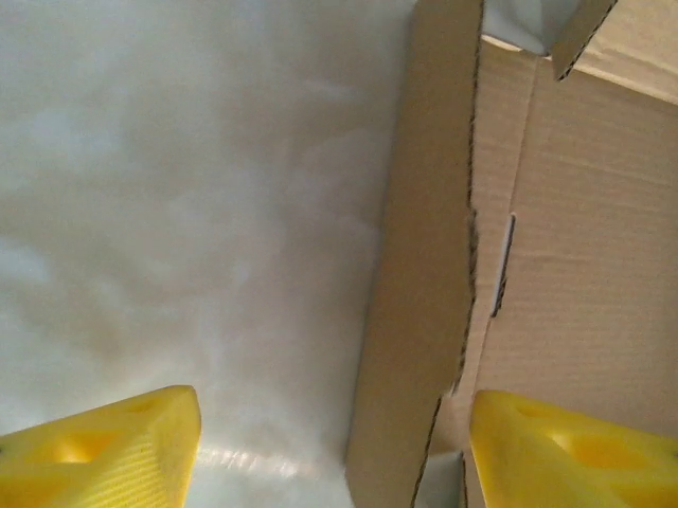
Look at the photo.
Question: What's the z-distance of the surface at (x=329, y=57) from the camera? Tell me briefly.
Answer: Estimated at 11 cm.

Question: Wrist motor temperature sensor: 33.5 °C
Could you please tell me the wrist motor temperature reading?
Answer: 33.5 °C

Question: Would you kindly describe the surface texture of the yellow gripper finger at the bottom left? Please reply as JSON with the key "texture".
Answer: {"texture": "ridged"}

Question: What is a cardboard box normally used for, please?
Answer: It is normally used for packing, storing or shipping things.

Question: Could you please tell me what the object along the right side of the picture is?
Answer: It is an open cardboard box, only partly in view.

